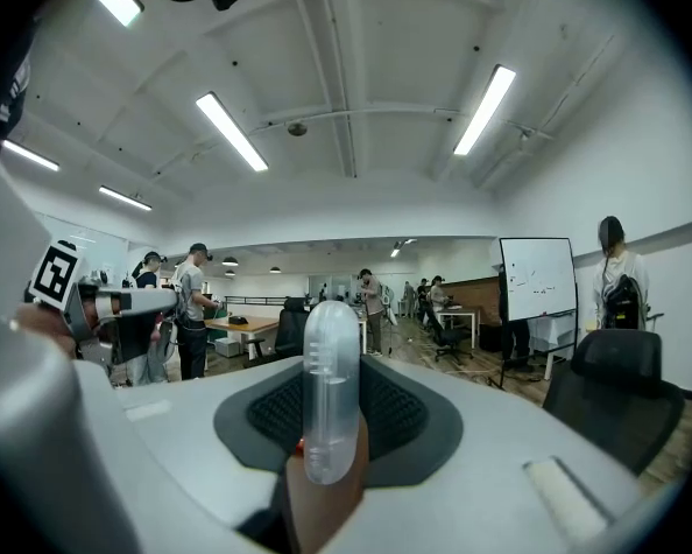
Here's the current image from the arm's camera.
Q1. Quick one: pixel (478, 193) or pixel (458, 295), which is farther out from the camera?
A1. Pixel (458, 295) is more distant.

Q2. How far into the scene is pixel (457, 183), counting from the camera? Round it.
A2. The camera is 9 ft from pixel (457, 183).

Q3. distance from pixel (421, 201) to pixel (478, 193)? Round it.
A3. Estimated: 4 ft.

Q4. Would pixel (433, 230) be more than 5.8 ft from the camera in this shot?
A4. yes

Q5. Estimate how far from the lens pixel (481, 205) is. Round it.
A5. Looks like 9 ft.

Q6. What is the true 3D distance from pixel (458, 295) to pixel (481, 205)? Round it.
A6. Best guess: 9 ft.

